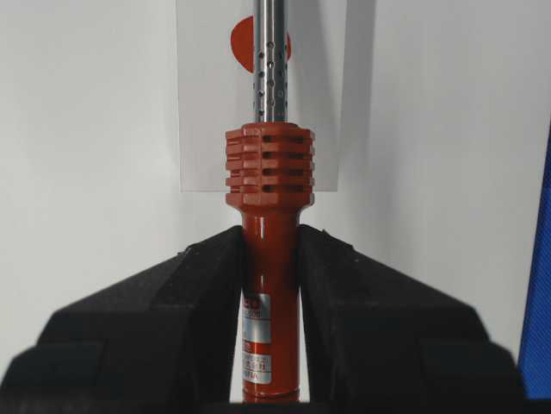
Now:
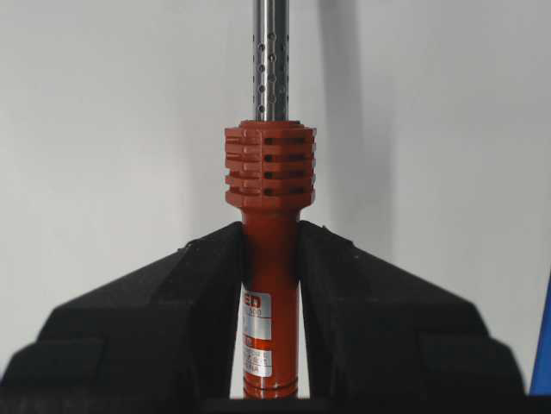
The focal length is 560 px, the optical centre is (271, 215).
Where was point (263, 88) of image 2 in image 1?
moved
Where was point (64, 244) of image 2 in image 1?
hidden
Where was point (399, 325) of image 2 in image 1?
on the gripper
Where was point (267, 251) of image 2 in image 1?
moved
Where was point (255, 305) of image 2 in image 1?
moved
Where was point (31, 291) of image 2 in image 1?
out of view
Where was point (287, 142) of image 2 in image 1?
moved
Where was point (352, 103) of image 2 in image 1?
hidden
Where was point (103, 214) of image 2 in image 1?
hidden
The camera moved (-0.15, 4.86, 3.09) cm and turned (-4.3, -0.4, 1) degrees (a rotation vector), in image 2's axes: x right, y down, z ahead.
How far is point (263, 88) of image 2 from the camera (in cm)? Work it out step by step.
Match in image 1: it moved, so can't triangulate
Estimated depth ≈ 15.3 cm
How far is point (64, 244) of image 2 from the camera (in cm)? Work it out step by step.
Match in image 1: hidden, so can't triangulate
Estimated depth ≈ 21.0 cm
